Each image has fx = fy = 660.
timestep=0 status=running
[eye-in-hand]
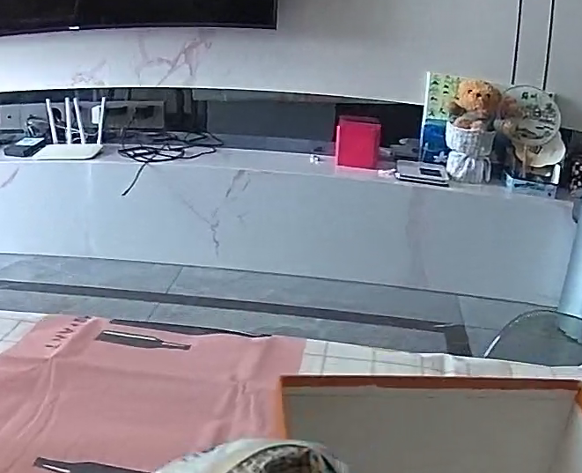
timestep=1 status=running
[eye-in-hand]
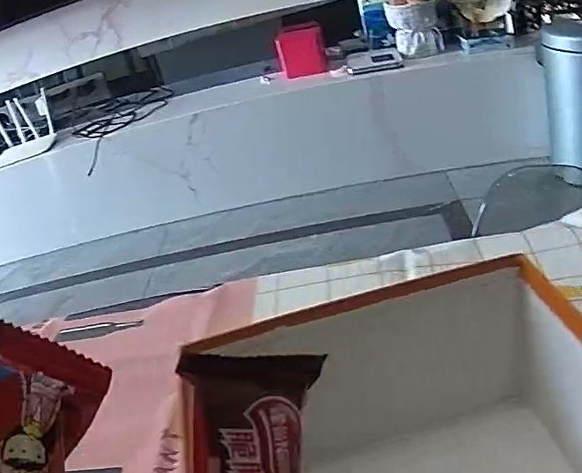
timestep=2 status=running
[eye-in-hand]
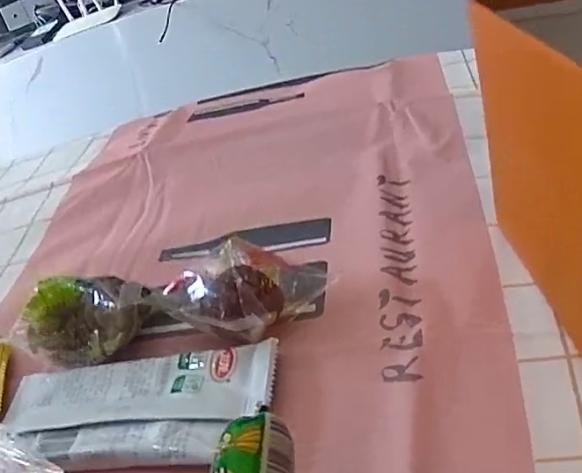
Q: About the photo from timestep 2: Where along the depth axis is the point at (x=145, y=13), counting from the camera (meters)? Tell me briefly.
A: The range from the camera to the point at (x=145, y=13) is 1.68 metres.
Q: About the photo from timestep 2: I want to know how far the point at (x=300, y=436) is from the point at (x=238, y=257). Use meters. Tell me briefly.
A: Taking depth into account, the point at (x=300, y=436) and the point at (x=238, y=257) are 0.09 metres apart.
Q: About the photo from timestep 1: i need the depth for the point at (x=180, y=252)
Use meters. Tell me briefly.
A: From the lens, the point at (x=180, y=252) is about 1.73 metres away.
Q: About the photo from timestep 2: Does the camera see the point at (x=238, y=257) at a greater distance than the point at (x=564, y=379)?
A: yes
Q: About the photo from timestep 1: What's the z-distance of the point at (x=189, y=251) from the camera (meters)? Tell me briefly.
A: The point at (x=189, y=251) sits 1.72 metres from the camera.
